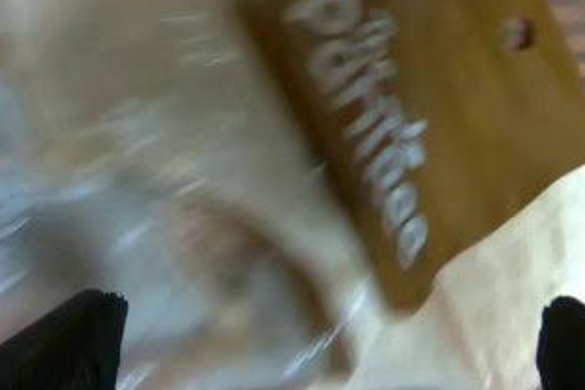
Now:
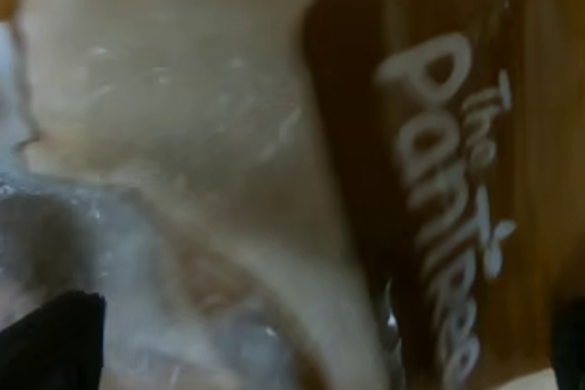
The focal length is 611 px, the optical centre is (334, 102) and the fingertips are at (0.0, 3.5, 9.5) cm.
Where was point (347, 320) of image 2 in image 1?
[318, 218]
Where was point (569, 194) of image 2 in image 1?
[459, 96]
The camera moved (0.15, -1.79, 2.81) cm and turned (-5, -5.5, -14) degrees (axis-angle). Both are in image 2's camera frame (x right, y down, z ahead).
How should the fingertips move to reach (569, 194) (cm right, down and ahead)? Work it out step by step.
Match in image 1: (459, 96)
Lens distortion: small
With the camera's turn undone = (459, 96) rotated by (5, 5.5, 14) degrees = (526, 81)
Shift in y = 81 - 194 = -113 px
Pixels from centre = 81 - 102 = -21 px
Depth = (focal length * move down - pixels from centre * move ahead) / shift = (611 * (-1.79) - (-21) * 2.81) / (-113) = (-1093.69 - (-59.01)) / (-113) = -1034.68 / (-113) = 9.2 cm
Right of the camera = (x - centre x) * depth / focal length = (569 - 334) * 9.2 / 611 = 3.5 cm
Down from the camera = (y - centre y) * depth / focal length = (194 - 102) * 9.2 / 611 = 1.4 cm
From the fingertips = (right, down, depth) - fingertips = (3.5, 1.4, 9.2) - (0.0, 3.5, 9.5) = (3.5, -2.1, -0.3) cm
Between the fingers? no
